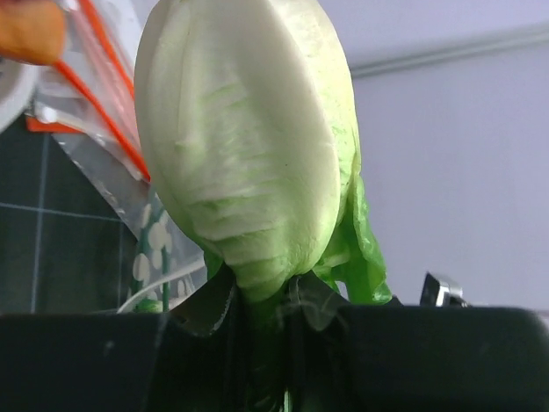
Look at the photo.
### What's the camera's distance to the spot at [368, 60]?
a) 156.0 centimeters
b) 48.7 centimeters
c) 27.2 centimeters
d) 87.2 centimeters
d)

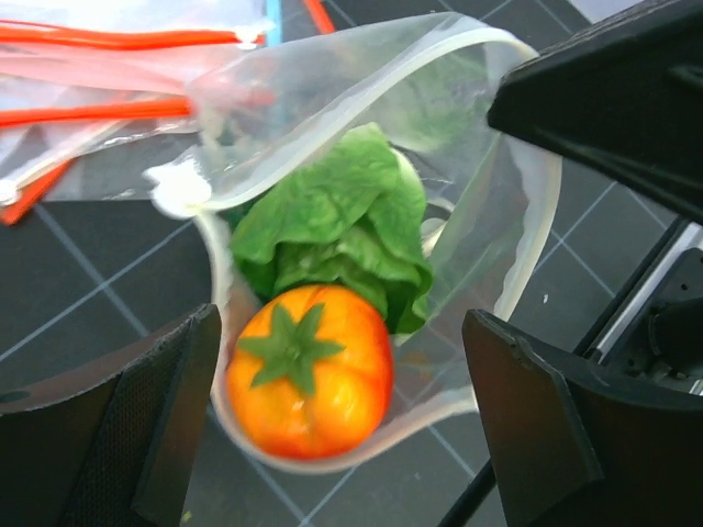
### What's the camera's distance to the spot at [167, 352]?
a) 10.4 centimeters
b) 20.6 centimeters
a)

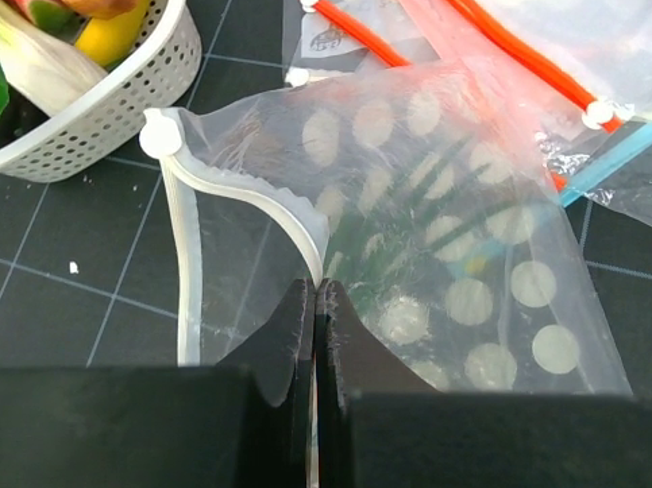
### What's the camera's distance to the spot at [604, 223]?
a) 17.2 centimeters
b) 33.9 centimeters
b)

